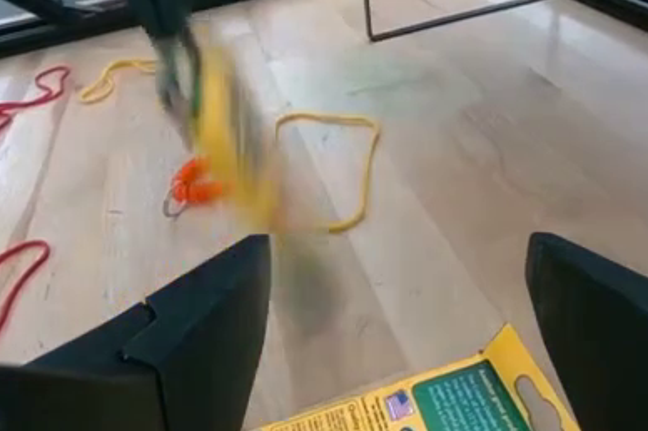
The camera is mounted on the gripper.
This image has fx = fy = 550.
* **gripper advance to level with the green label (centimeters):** 5.6
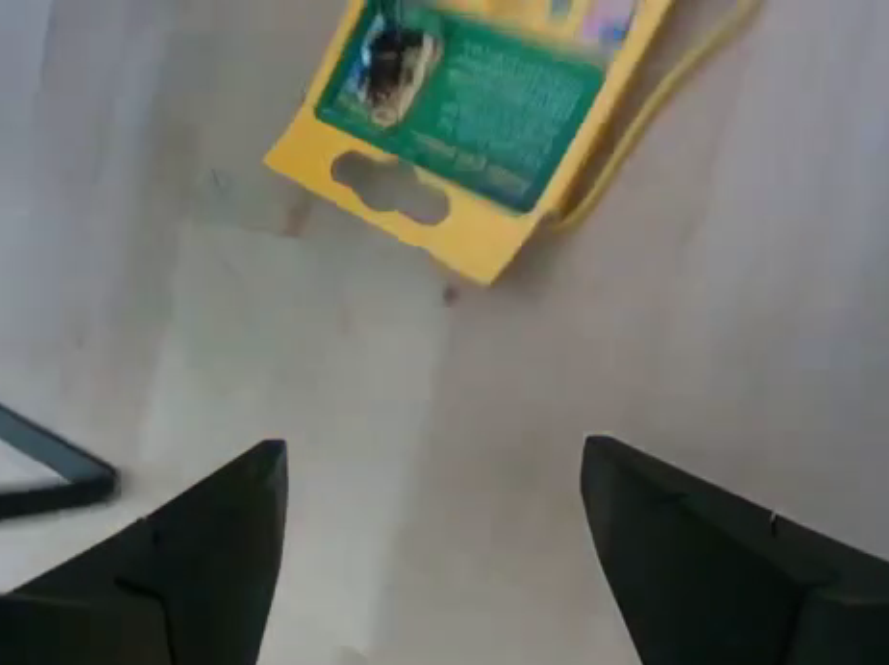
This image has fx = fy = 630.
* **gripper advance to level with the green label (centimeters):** 3.7
